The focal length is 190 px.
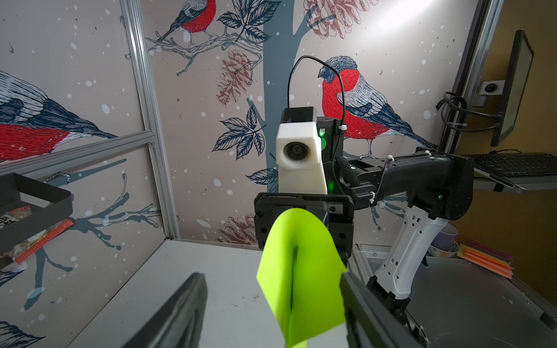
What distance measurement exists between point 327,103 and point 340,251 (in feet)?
1.785

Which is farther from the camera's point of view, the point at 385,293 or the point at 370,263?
the point at 370,263

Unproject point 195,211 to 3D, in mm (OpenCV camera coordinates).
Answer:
(-341, 166, 843)

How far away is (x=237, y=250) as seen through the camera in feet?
2.521

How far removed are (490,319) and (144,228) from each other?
1143mm

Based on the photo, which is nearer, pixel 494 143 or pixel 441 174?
pixel 441 174

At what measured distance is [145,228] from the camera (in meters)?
0.767

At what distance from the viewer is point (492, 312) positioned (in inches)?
22.06

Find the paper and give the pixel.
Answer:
(301, 271)

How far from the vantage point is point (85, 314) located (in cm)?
53.9

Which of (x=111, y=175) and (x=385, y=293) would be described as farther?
(x=111, y=175)

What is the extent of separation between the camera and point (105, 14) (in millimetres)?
542

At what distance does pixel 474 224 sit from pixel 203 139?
1061 millimetres

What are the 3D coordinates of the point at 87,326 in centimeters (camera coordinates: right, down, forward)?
(-49.1, 38.4, 51.0)

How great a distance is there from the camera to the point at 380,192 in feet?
1.007

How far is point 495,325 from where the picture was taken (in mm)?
528

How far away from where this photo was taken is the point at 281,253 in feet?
0.396

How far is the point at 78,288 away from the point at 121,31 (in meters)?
0.703
